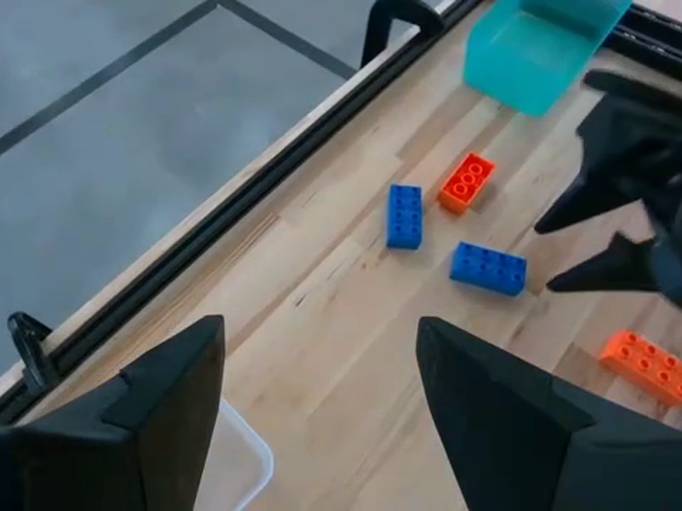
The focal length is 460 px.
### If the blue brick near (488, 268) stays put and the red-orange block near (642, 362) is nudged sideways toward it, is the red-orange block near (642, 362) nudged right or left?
left

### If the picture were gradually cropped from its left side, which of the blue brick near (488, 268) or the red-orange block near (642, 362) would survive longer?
the red-orange block

